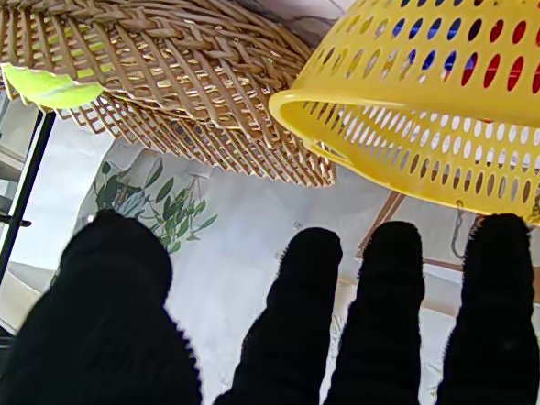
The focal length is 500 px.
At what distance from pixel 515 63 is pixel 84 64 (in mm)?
214

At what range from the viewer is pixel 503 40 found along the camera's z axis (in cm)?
13.9

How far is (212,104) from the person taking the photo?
26.6 cm

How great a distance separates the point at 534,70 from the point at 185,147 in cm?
41.9

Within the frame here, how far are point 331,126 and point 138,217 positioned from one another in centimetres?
87.5

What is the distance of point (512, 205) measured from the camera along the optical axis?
0.263m

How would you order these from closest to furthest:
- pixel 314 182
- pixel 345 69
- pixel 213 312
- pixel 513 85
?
pixel 513 85, pixel 345 69, pixel 314 182, pixel 213 312

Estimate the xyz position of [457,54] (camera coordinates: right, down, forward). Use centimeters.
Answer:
(5.7, -4.5, 14.4)

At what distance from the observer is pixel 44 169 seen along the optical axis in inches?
53.06

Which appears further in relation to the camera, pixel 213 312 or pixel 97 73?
pixel 213 312

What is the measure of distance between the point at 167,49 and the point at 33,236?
1.209m

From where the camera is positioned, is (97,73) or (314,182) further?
(314,182)

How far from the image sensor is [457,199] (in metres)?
0.281

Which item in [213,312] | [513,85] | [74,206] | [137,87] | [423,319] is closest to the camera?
[513,85]

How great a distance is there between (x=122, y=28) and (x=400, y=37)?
6.47 inches

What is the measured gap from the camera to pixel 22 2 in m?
0.313

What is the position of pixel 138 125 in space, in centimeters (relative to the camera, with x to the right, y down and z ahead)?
(-12.6, -7.7, 52.8)

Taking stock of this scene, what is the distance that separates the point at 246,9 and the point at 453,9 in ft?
0.491

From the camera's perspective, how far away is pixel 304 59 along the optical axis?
286 mm

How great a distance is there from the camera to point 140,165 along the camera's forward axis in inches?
44.48

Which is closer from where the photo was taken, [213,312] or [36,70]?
[36,70]

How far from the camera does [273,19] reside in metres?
0.294

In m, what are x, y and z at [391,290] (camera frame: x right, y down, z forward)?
(0.031, 0.023, 0.124)
